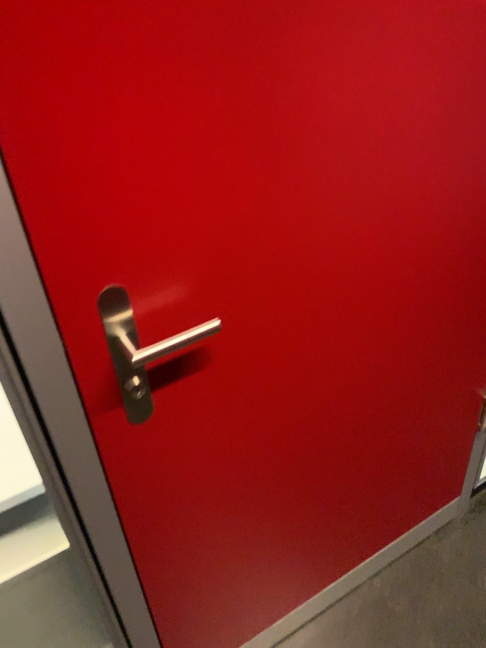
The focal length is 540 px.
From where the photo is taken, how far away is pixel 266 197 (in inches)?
29.1

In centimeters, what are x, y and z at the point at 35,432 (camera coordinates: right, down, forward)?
(-28, 16, 72)

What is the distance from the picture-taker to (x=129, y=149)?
61cm

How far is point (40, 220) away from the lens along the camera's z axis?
59 cm

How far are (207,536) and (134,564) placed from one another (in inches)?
5.8

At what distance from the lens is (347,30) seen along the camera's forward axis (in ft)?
2.24

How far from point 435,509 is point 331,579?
40cm

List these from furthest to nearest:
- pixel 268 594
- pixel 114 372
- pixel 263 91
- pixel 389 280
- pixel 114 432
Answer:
pixel 268 594, pixel 389 280, pixel 114 432, pixel 114 372, pixel 263 91

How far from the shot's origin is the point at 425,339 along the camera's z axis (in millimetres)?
1122

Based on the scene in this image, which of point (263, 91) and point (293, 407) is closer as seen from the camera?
point (263, 91)

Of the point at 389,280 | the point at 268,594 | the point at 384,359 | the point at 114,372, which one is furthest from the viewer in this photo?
the point at 268,594

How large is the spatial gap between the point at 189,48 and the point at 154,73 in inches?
1.9

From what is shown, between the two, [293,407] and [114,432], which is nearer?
[114,432]

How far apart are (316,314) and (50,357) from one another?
17.2 inches

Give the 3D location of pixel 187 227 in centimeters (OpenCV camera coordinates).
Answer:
(-7, -12, 69)

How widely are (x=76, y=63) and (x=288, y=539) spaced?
1.04m

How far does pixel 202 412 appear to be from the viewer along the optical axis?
2.84ft

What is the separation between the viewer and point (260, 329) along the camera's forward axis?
2.79 ft

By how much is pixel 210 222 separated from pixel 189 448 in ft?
1.28

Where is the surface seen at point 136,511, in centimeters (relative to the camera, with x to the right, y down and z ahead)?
(-18, 32, 89)

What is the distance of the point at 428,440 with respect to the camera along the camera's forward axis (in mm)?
1347

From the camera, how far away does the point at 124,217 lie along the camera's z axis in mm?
639

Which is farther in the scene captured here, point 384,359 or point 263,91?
point 384,359
